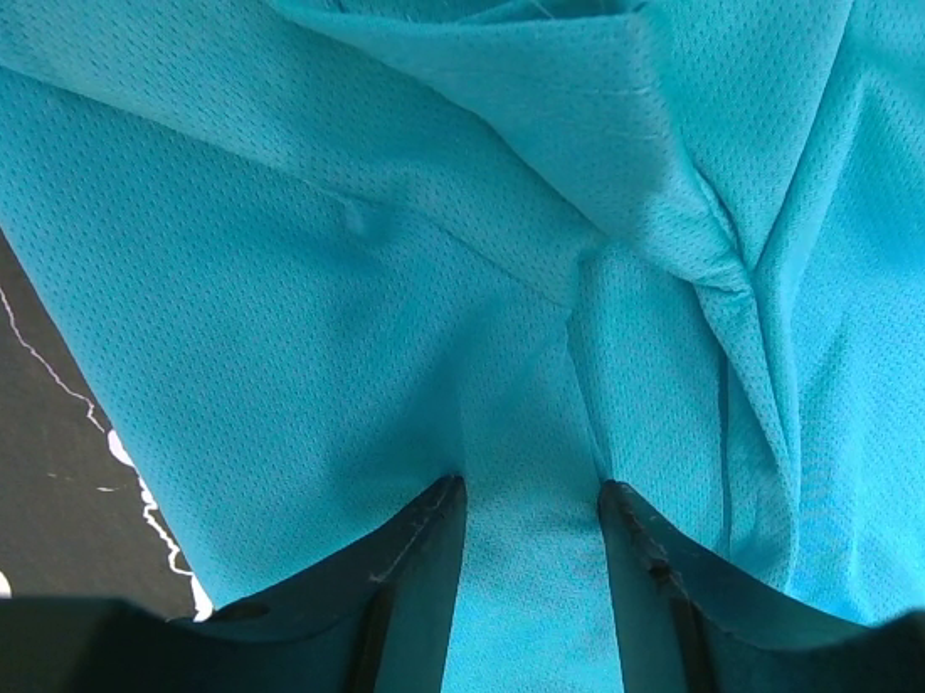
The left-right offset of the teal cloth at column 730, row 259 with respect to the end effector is 3.8 centimetres to the right.
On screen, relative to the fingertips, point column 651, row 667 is lower.
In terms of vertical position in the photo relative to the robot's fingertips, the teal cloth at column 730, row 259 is further up.
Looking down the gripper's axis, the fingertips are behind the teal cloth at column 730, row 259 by 1.9 centimetres.
